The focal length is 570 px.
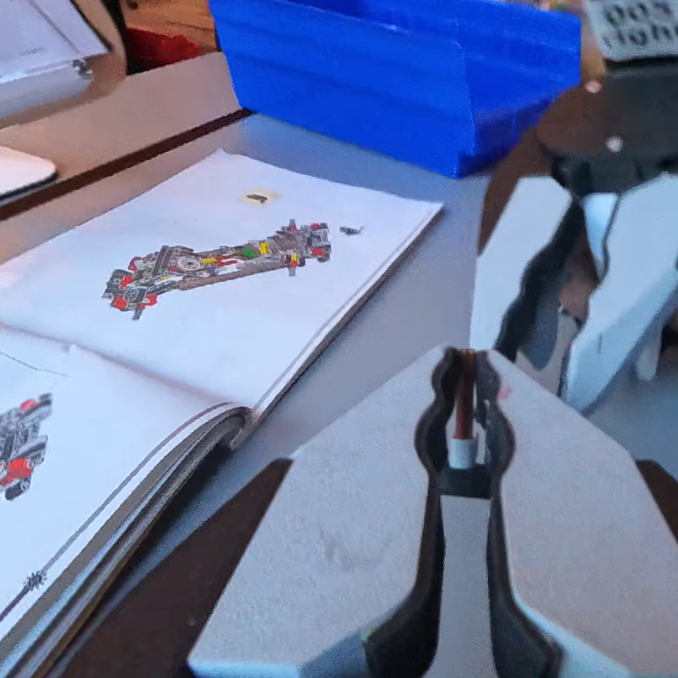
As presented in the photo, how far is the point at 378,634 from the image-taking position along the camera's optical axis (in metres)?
0.065

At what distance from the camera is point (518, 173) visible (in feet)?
0.733

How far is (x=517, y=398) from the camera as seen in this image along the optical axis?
0.106 metres

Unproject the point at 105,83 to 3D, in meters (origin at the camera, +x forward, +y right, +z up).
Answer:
(0.480, -0.153, 0.176)

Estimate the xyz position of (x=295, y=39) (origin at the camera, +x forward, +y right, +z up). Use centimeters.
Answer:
(53.6, -2.5, 24.8)

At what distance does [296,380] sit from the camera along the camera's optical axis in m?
0.291

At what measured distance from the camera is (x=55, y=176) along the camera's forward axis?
49.9 centimetres

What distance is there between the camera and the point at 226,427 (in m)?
0.246

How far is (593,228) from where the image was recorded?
0.718 feet

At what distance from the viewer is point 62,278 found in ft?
1.195

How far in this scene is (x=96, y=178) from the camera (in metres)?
0.495

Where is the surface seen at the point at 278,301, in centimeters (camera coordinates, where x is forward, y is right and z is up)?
(33.9, -2.8, 1.8)
